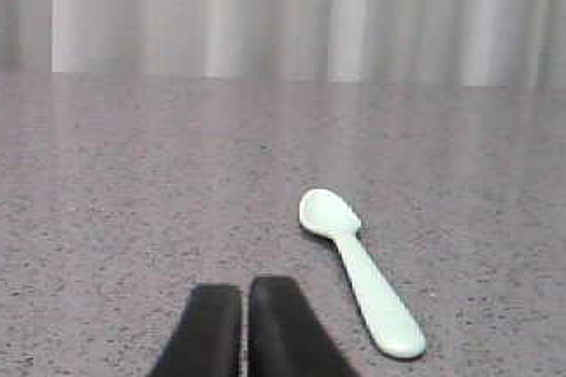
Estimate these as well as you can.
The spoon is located 37 centimeters from the end effector's fingertips.
